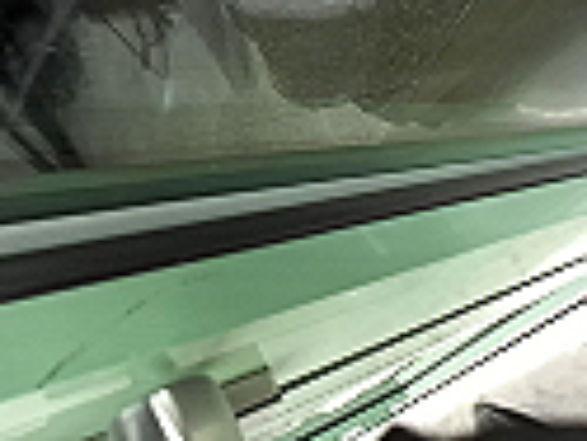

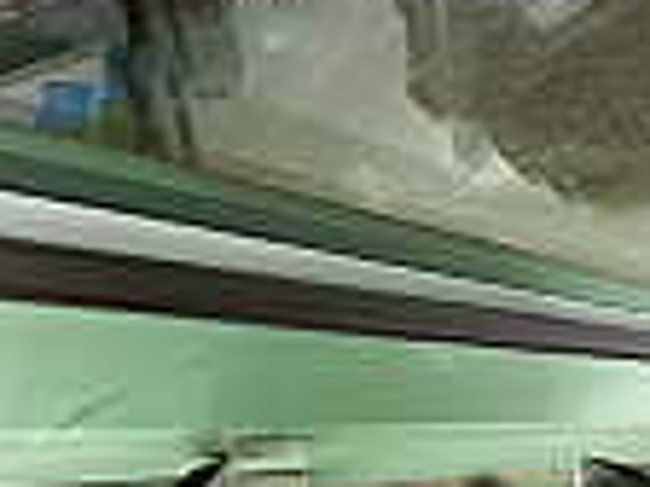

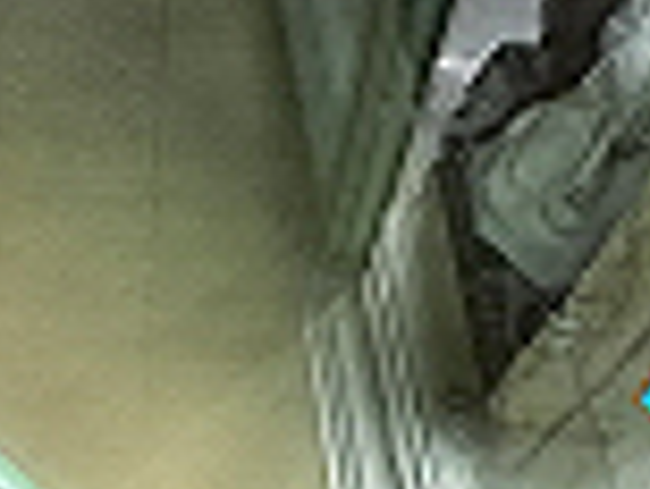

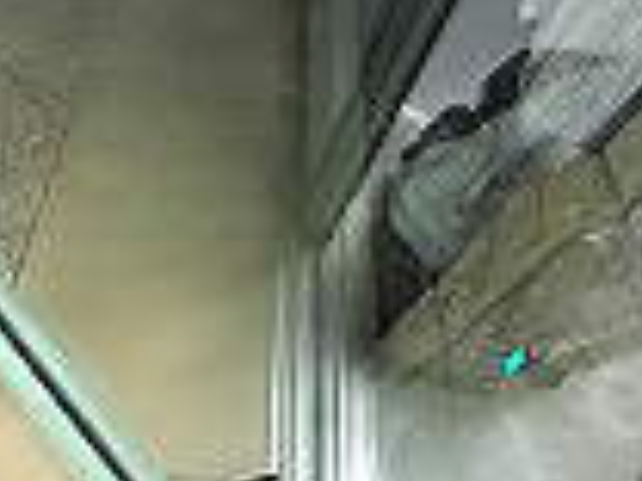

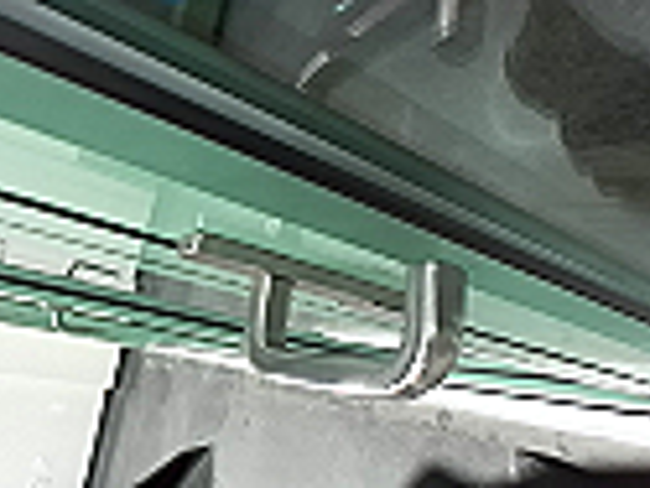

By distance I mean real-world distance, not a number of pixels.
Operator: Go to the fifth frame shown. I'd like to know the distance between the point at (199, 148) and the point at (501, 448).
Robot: Roughly 127.2 centimeters.
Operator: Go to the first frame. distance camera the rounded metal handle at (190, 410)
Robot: Roughly 15.4 centimeters.
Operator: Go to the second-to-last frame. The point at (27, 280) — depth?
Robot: Roughly 124.6 centimeters.
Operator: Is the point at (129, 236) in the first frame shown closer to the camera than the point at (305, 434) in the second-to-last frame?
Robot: Yep.
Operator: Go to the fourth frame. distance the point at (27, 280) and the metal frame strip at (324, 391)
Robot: Roughly 66.1 centimeters.
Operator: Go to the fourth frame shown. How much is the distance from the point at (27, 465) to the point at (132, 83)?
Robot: Roughly 91.1 centimeters.
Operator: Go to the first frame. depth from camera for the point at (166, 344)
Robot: Roughly 13.6 centimeters.
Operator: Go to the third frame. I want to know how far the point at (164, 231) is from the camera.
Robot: Roughly 144.1 centimeters.
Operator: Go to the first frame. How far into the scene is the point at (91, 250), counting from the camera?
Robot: Roughly 12.9 centimeters.
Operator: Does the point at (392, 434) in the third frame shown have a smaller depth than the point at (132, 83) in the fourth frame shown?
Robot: Yep.
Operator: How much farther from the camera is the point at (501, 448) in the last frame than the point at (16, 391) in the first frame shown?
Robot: 108.6 centimeters.
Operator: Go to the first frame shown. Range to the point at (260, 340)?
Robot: Roughly 17.0 centimeters.
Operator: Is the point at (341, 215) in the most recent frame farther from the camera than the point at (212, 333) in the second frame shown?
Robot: Yep.
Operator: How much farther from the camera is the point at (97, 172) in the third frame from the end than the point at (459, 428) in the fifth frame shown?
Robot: 20.7 centimeters.
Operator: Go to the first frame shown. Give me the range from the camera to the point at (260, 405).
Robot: Roughly 21.5 centimeters.
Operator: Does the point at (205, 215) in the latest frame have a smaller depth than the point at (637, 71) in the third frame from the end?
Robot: Yep.
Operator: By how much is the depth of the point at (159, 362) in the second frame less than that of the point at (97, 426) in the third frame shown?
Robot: 112.9 centimeters.
